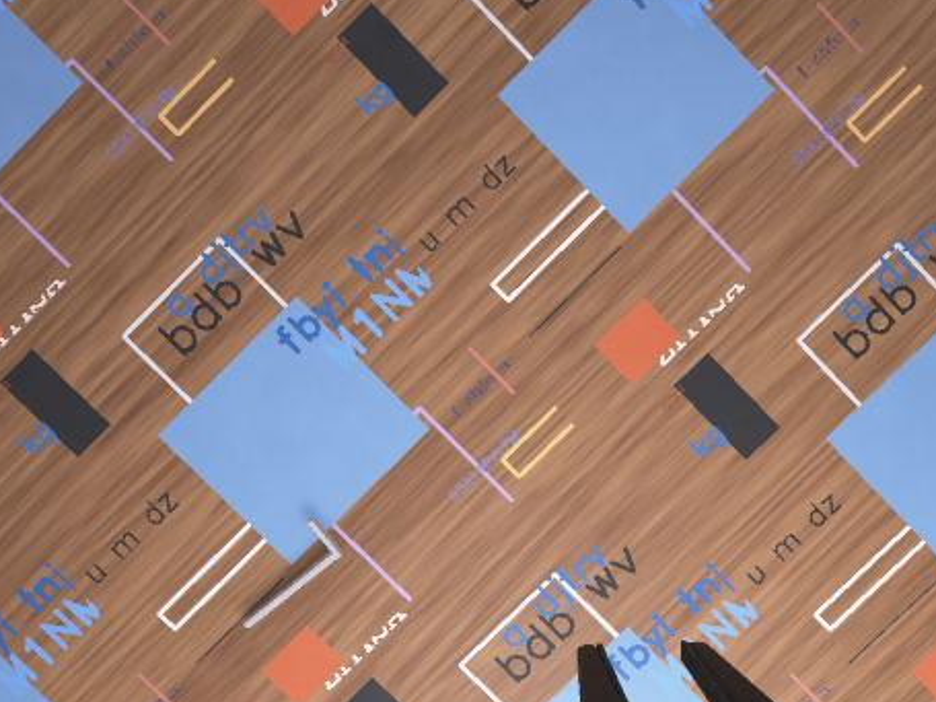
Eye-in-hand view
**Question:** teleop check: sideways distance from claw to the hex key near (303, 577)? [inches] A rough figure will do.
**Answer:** 4 in left

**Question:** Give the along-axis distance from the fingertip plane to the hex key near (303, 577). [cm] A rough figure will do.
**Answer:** 13 cm

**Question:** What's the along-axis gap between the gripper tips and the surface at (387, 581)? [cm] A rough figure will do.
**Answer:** 13 cm

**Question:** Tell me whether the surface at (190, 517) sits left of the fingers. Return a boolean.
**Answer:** True

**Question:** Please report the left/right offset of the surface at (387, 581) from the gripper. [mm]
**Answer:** 69 mm left

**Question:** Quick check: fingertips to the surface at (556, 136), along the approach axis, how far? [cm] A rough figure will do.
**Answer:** 13 cm

